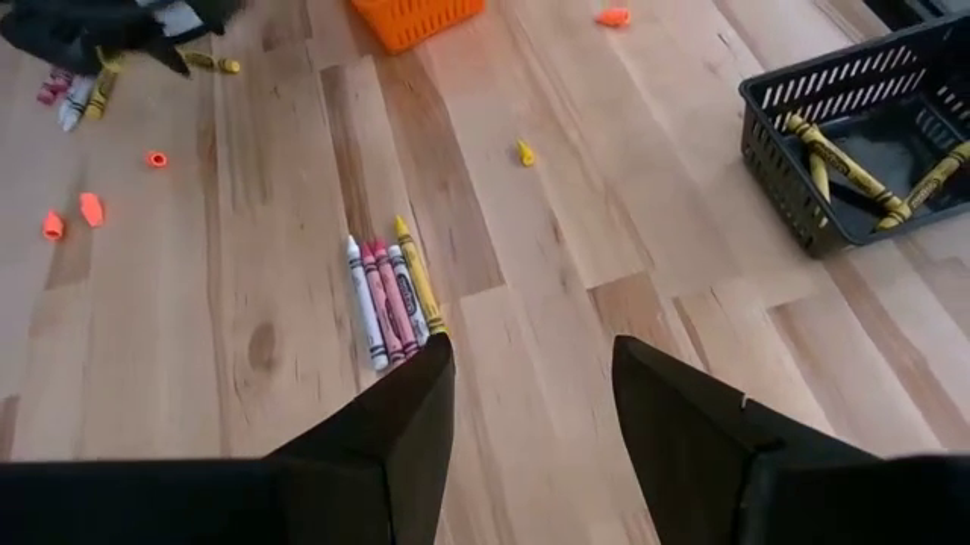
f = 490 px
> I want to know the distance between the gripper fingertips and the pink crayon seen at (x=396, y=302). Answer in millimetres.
198
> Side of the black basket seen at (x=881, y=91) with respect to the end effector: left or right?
right
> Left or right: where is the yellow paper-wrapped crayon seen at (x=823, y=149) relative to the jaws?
right
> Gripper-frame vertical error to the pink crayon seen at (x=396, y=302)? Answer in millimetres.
down: 65
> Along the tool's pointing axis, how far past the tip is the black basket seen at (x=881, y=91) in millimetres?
233
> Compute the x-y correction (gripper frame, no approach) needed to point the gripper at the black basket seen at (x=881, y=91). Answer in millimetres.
right: 234, up: 55
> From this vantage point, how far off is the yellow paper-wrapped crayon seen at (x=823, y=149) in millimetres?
296
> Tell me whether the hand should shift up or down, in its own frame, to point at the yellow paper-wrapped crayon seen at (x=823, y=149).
up
